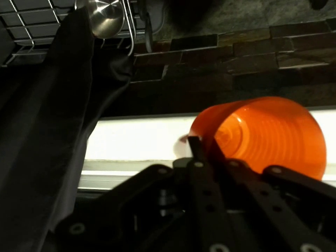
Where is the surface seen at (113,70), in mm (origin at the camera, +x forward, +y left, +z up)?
(473, 102, 103)

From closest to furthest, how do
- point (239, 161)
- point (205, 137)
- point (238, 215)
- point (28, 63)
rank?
point (238, 215) → point (239, 161) → point (205, 137) → point (28, 63)

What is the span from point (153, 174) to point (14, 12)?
0.578m

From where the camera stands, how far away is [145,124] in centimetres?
38.1

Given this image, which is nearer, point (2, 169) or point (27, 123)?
point (2, 169)

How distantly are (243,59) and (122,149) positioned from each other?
26.9cm

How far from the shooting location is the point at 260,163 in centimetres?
20.1

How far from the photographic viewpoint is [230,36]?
53.2 centimetres

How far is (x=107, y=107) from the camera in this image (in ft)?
1.356

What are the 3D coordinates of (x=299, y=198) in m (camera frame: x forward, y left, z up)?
(0.111, -0.055, -0.030)

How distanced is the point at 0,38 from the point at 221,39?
0.465 m

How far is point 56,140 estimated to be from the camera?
0.368 meters

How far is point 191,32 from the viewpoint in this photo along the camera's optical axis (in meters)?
0.553

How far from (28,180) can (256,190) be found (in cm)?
31.7

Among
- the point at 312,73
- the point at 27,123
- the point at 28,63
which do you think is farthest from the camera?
the point at 28,63

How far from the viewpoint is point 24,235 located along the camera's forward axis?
0.949 ft

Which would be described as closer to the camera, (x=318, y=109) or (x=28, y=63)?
(x=318, y=109)

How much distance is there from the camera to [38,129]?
14.88 inches

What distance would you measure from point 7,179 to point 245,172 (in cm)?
31.9

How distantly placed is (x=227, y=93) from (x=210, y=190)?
0.328m

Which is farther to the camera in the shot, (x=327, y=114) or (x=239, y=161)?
(x=327, y=114)

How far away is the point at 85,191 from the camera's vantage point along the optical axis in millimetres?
468

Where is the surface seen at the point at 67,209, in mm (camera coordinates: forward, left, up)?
(355, 142, -119)
